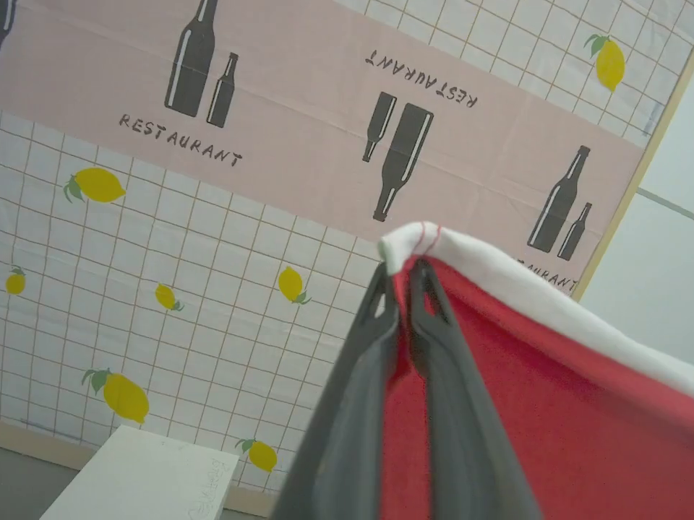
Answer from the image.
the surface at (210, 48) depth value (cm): 48.8
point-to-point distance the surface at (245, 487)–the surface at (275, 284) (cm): 42.5
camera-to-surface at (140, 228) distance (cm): 56.7
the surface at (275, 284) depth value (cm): 59.0
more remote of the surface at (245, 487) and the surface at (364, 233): surface at (245, 487)
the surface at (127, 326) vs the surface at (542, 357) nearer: surface at (542, 357)
